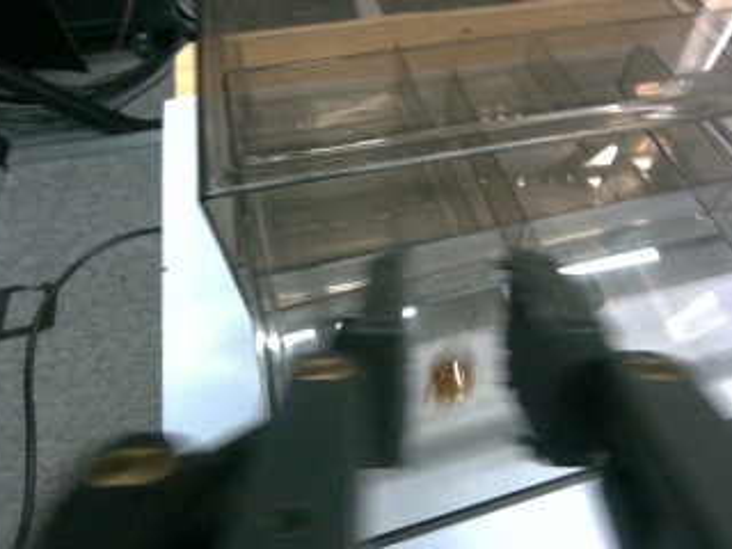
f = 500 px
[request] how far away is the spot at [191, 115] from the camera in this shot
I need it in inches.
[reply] Maybe 11.8in.
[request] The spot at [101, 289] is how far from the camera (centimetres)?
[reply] I'd say 99.7cm.
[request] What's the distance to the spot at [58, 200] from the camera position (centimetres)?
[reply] About 112.9cm from the camera.
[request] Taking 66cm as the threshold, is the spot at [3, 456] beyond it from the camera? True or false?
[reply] true
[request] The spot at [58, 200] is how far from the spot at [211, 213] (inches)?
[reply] They're about 47.1in apart.
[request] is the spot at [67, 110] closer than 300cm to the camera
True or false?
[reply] true
